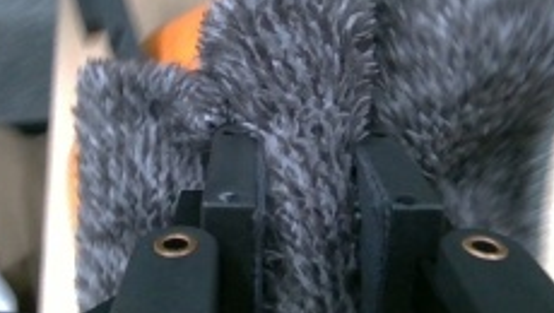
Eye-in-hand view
<question>Say which is more distant from the camera: the surface at (441, 285) or the surface at (20, 278). Reply in plain English.</question>
<answer>The surface at (20, 278) is deeper.</answer>
<question>How much distance separates the camera from the surface at (232, 193)? Reply in plain English.</question>
<answer>Roughly 7.6 cm.</answer>
<question>If I'm looking through this camera, how far away is the surface at (482, 66)? Reply in plain English.</question>
<answer>Roughly 9.0 cm from the viewpoint.</answer>
<question>Tell me if the surface at (121, 217) is nearer to the camera than 18 cm.</question>
<answer>yes</answer>
<question>Find the depth of the surface at (242, 46). Reply in plain English.</question>
<answer>8.9 cm or so.</answer>
<question>Judge whether the surface at (246, 157) lies more than 4 cm away from the camera.</question>
<answer>yes</answer>
<question>Tell me how far it is between the surface at (242, 46) and the surface at (20, 278). Reply in plain English.</question>
<answer>Roughly 28.6 cm in a straight line.</answer>
